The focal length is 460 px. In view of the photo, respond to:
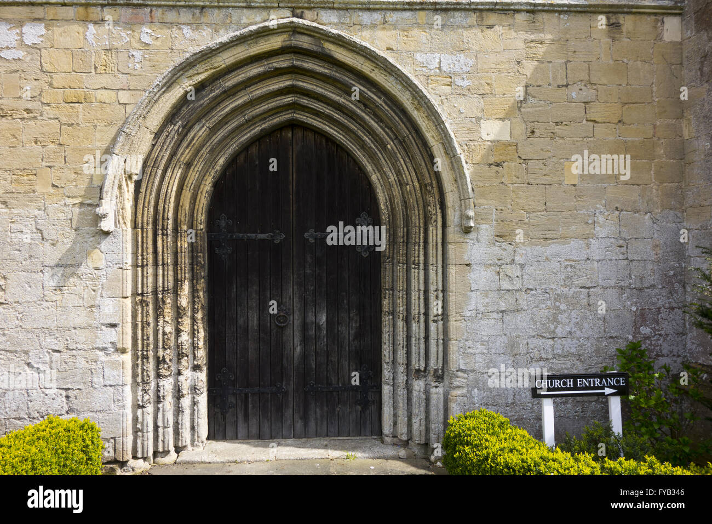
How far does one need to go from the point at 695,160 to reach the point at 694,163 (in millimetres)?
20

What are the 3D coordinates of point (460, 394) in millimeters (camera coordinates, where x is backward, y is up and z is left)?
(-4137, -1179, -930)

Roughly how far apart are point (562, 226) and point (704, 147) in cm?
142

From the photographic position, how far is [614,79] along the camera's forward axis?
168 inches

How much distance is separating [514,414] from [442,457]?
759 mm

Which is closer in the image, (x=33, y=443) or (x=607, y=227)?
(x=33, y=443)

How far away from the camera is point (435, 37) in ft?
13.6

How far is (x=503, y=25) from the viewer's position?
4211 mm

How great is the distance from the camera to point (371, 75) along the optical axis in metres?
4.16

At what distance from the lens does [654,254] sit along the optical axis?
430 centimetres

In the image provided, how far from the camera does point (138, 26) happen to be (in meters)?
4.02

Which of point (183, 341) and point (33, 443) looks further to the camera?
point (183, 341)

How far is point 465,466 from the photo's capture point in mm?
3404

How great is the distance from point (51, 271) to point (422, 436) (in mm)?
3556

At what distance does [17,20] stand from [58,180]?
1414 mm

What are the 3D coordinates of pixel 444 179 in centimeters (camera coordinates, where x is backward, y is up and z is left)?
(-418, 74, -80)

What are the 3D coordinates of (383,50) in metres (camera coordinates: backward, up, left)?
(-4.14, 1.89, -0.25)

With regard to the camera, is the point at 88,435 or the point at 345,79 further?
the point at 345,79

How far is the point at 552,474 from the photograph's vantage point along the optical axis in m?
3.06

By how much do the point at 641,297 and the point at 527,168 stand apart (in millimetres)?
1602

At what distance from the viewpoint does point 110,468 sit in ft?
13.0
